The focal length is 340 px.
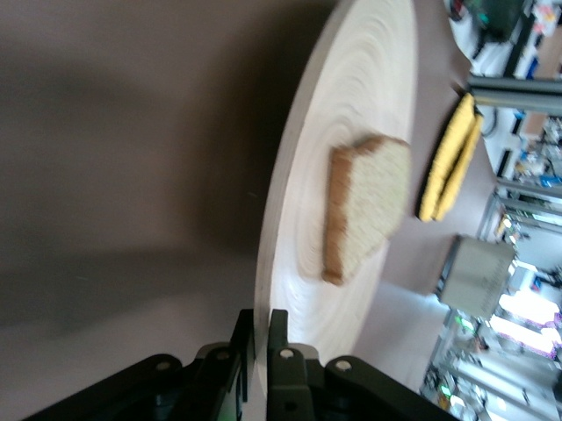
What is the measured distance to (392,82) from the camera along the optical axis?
0.897 ft

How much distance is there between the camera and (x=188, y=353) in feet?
0.765

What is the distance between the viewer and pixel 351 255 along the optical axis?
267 mm

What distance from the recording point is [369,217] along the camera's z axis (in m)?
0.273

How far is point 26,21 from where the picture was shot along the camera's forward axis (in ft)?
0.383

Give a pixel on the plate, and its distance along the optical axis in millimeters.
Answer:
(351, 105), 238 millimeters

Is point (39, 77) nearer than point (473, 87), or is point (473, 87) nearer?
point (39, 77)

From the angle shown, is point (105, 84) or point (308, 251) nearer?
point (105, 84)

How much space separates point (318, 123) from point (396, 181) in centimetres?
12.0

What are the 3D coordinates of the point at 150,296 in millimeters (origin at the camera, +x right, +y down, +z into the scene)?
(-76, 47, 193)

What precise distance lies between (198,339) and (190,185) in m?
0.113

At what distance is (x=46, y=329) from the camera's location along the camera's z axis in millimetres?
152

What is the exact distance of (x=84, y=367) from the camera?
173 millimetres

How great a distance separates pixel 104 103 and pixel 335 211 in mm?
156

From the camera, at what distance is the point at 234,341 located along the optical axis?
132 mm

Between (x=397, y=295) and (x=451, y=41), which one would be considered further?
(x=397, y=295)

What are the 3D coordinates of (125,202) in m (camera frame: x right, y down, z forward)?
(-0.077, -0.006, 0.164)

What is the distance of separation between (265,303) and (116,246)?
8.2cm
